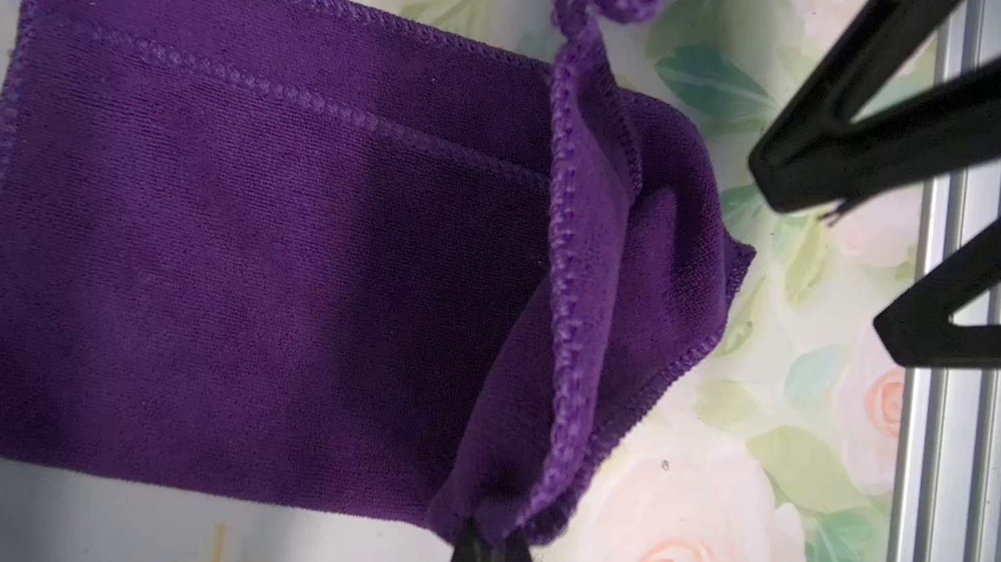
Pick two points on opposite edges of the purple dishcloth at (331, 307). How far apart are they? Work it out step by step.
Real size ≈ 16.2 cm
Opposite edges: (292, 506), (389, 15)
Size in the image = √((389 − 292)² + (506 − 15)²) = 500 px
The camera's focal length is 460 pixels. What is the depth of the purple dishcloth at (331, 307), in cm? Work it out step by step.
Depth = focal length × real size / size in the image = 460 × 16.2 / 500 = 14.9 cm
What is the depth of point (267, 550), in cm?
15.7
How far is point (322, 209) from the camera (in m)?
0.15
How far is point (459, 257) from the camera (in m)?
0.16
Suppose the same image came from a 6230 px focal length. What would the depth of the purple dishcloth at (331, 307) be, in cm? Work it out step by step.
Depth = focal length × real size / size in the image = 6230 × 16.2 / 500 = 201.9 cm
